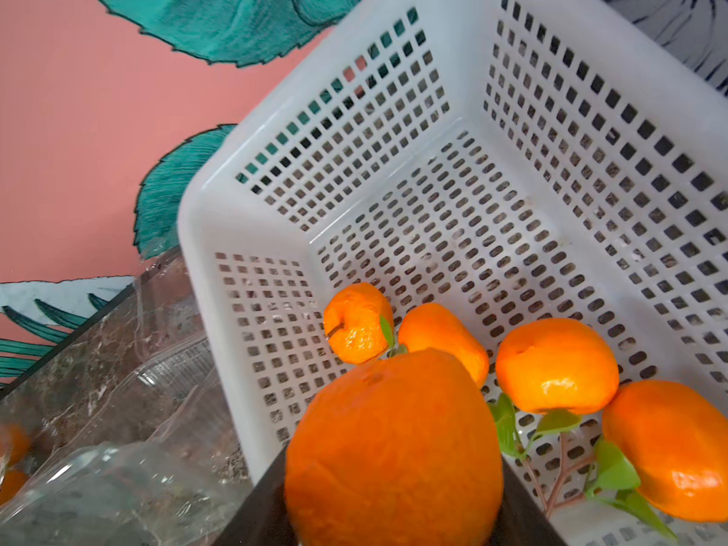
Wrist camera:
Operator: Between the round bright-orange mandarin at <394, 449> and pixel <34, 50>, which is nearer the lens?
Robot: round bright-orange mandarin at <394, 449>
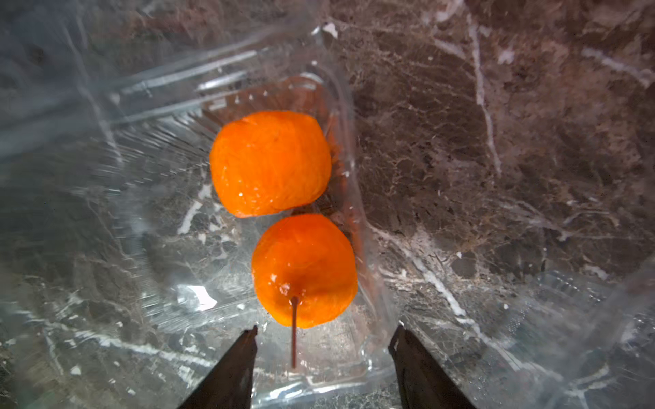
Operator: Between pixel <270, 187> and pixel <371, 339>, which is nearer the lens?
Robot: pixel <270, 187>
